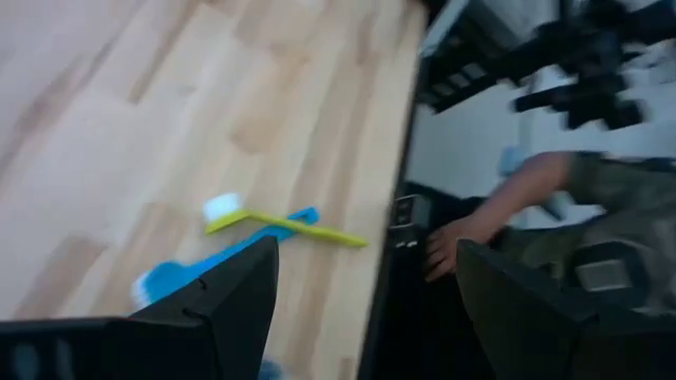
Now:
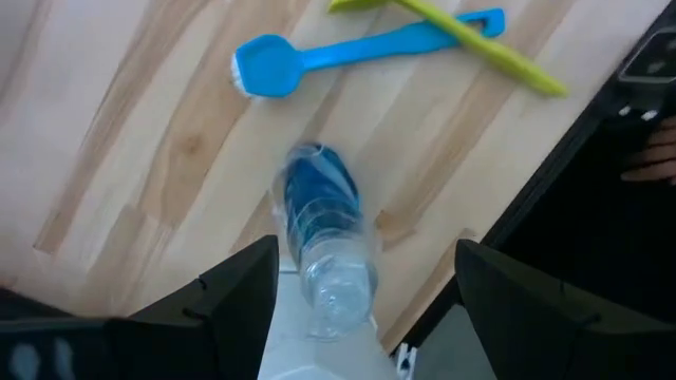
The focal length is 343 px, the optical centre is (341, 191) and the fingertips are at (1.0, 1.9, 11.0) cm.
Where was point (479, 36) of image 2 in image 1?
[305, 225]
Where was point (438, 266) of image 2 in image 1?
out of view
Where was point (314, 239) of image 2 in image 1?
out of view
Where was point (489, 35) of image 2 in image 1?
[311, 223]
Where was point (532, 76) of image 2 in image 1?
[345, 239]
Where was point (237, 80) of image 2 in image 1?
[139, 297]
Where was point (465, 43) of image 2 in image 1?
[298, 232]
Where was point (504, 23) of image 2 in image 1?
[317, 214]
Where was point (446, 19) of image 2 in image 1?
[282, 220]
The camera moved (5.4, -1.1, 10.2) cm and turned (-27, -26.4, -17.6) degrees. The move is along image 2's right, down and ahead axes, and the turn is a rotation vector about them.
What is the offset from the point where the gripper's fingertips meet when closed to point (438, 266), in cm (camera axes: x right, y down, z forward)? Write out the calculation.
In image 1: out of view, so can't triangulate
Estimated depth ≈ 35.3 cm
Right of the camera = (x - centre x) · depth / focal length = (438 - 341) · 35.3 / 343 = 10.0 cm
Down from the camera = (y - centre y) · depth / focal length = (266 - 191) · 35.3 / 343 = 7.7 cm
Offset = (right, down, depth) - fingertips = (10.0, 7.7, 35.3) - (1.0, 1.9, 11.0) = (9.0, 5.8, 24.3) cm
Would closing now pinch that exact spot? no
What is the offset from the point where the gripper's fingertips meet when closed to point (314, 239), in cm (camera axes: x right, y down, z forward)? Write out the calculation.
In image 1: out of view, so can't triangulate
Estimated depth ≈ 14.1 cm
Right of the camera = (x - centre x) · depth / focal length = (314 - 341) · 14.1 / 343 = -1.1 cm
Down from the camera = (y - centre y) · depth / focal length = (239 - 191) · 14.1 / 343 = 2.0 cm
Offset = (right, down, depth) - fingertips = (-1.1, 2.0, 14.1) - (1.0, 1.9, 11.0) = (-2.1, 0.1, 3.1) cm
Would closing now pinch that exact spot? no
